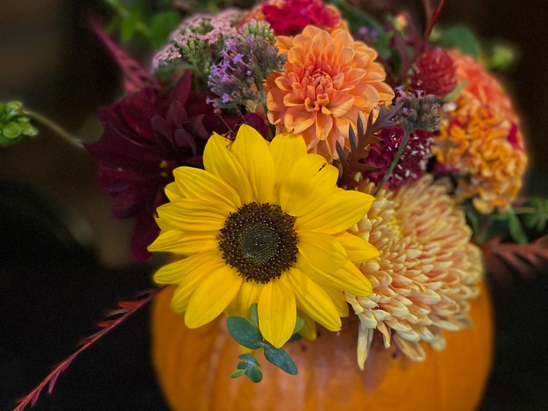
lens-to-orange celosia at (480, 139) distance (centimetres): 57.5
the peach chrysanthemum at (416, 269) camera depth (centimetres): 54.4
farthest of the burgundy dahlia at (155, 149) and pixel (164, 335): pixel (164, 335)
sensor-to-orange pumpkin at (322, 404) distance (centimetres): 61.3
